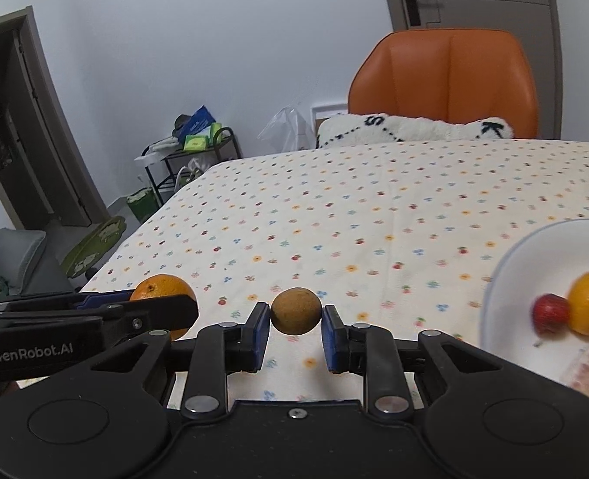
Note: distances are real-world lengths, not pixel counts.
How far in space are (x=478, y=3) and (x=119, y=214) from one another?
2.934 m

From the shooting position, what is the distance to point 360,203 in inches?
13.12

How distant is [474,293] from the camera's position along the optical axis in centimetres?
19.9

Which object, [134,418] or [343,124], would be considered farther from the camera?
[343,124]

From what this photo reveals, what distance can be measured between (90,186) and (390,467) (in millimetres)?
2926

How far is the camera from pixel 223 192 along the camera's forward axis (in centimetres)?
44.4

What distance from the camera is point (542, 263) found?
165 mm

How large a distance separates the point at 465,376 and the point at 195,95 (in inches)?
82.09

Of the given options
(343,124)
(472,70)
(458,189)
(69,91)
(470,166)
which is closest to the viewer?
(458,189)

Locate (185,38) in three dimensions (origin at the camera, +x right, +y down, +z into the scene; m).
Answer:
(-0.658, -1.196, 1.584)

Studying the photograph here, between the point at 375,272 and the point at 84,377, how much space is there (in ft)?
0.711

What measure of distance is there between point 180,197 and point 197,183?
0.043m

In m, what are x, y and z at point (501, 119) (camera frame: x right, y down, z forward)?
(0.410, -0.235, 0.514)

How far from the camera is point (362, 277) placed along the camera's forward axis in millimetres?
244

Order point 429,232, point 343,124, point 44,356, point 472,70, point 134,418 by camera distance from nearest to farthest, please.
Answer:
point 134,418, point 44,356, point 429,232, point 472,70, point 343,124

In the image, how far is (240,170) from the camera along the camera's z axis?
498 millimetres

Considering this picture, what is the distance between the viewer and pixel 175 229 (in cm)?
38.6

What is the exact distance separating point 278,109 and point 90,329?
180.0 centimetres

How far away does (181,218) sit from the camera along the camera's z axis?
15.98 inches

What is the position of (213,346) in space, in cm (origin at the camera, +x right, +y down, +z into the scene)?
(-2.2, 2.9, 8.3)

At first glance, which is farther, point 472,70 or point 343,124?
point 343,124

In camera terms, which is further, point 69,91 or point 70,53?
point 69,91

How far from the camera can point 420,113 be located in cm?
71.3
